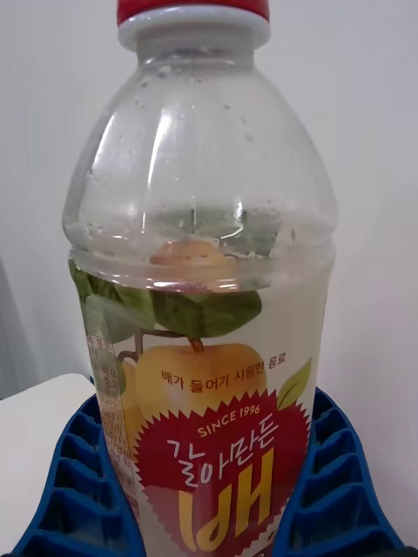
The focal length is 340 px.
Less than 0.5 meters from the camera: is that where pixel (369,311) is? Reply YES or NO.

YES

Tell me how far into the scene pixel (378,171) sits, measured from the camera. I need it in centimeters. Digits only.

22.6

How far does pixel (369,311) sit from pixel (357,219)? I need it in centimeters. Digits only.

7.0

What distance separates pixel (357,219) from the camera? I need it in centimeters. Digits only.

24.4

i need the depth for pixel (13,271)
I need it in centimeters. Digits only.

91.5

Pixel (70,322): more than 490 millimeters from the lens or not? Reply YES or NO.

YES

